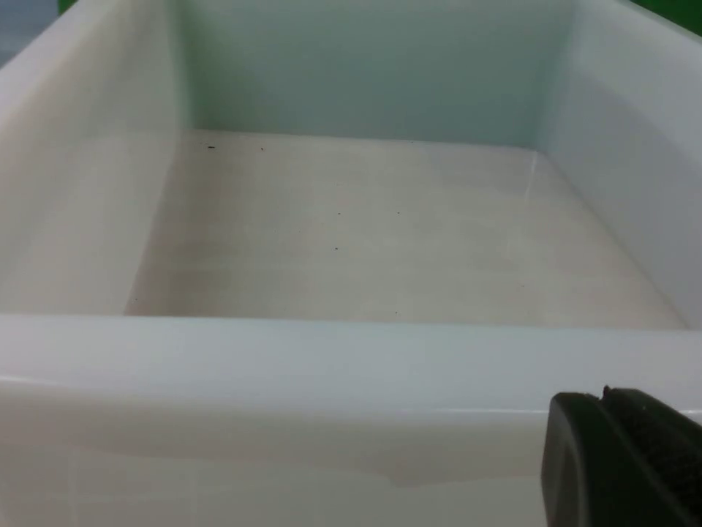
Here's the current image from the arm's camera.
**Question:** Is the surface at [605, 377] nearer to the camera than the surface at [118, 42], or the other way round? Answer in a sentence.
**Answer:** Between the surface at [118, 42] and the surface at [605, 377], the one more in the foreground is the surface at [605, 377].

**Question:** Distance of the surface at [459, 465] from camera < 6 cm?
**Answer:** Nope

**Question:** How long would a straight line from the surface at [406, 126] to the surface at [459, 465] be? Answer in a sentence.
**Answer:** The segment joining the surface at [406, 126] and the surface at [459, 465] has a length of 50.3 cm.

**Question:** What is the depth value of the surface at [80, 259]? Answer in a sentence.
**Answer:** The surface at [80, 259] lies at roughly 29.8 cm from the camera.

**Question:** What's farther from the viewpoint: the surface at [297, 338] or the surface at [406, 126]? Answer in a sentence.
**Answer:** Comparing the surface at [406, 126] and the surface at [297, 338], the more distant object is the surface at [406, 126].

